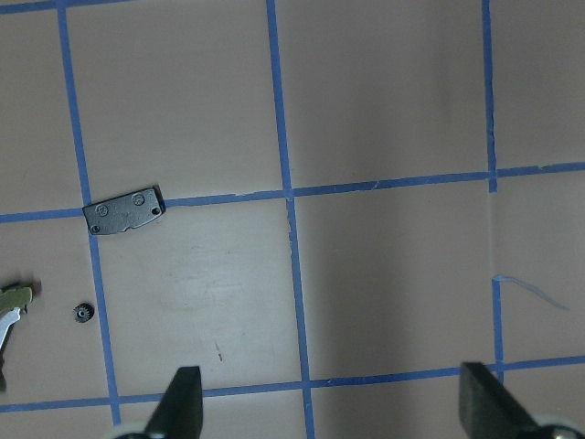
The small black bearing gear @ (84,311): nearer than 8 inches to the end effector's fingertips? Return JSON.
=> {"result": false}
